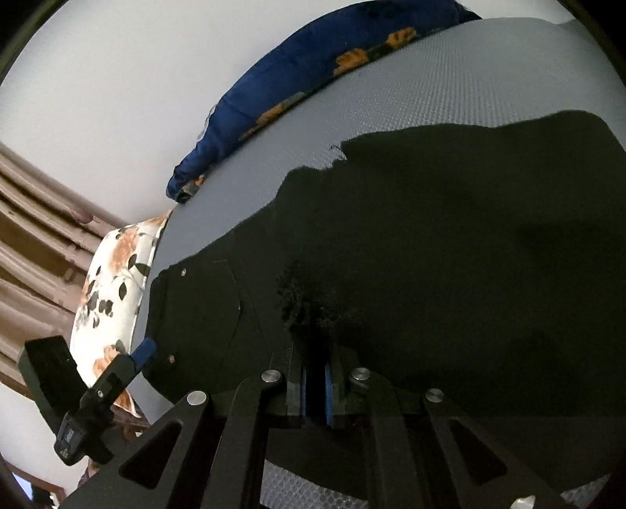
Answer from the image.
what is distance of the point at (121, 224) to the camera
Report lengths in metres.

0.900 m

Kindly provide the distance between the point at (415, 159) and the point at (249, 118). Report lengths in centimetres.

37.0 cm

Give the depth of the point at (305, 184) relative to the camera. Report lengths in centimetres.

20.5 cm

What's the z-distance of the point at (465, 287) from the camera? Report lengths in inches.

4.0 in

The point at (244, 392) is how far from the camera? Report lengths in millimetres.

71 mm

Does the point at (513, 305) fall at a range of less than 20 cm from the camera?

yes

